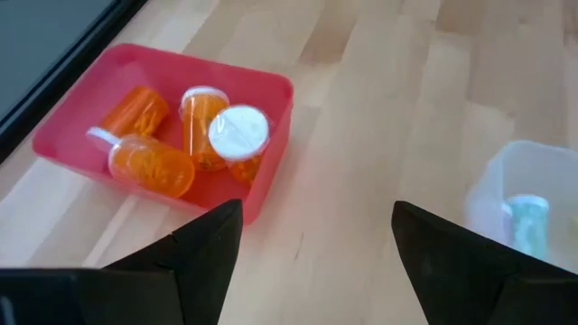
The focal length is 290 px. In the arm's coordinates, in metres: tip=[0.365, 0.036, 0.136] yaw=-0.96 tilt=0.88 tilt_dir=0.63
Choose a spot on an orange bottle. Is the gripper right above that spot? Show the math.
Orange bottle: pixel (205, 100)
Where the gripper would land: (309, 280)
Error right in the image ≈ -0.091 m
Error up in the image ≈ 0.143 m
Image right, in the arm's axes = (cos(yaw), sin(yaw)) = (cos(-0.96), sin(-0.96)) = (0.574, -0.819)
Image up, in the arm's axes = (-sin(yaw), cos(yaw)) = (0.819, 0.574)
Move = error right · image right + error up · image up = -0.091 · (0.574, -0.819) + 0.143 · (0.819, 0.574) = (0.065, 0.157) m
Target = tip + move = (0.365, 0.036) + (0.065, 0.157) = (0.430, 0.193) m
Distance to move = √(0.065² + 0.157²) = 0.170 m
Lined up (within 0.02 m)? 0.170 ≥ 0.02, so no
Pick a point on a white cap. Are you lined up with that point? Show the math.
White cap: pixel (239, 125)
Where the gripper would land: (309, 280)
Error right in the image ≈ -0.052 m
Error up in the image ≈ 0.099 m
Image right, in the arm's axes = (cos(yaw), sin(yaw)) = (cos(-0.96), sin(-0.96)) = (0.574, -0.819)
Image up, in the arm's axes = (-sin(yaw), cos(yaw)) = (0.819, 0.574)
Move = error right · image right + error up · image up = -0.052 · (0.574, -0.819) + 0.099 · (0.819, 0.574) = (0.051, 0.099) m
Target = tip + move = (0.365, 0.036) + (0.051, 0.099) = (0.416, 0.135) m
Distance to move = √(0.051² + 0.099²) = 0.111 m
Lined up (within 0.02 m)? 0.111 ≥ 0.02, so no
